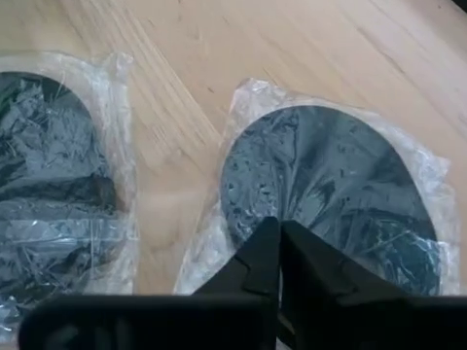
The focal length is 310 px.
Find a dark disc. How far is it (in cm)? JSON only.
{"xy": [315, 173], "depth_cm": 12.5}
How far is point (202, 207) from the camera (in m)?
0.119
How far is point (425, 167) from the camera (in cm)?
13.2
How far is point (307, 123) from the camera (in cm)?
13.2
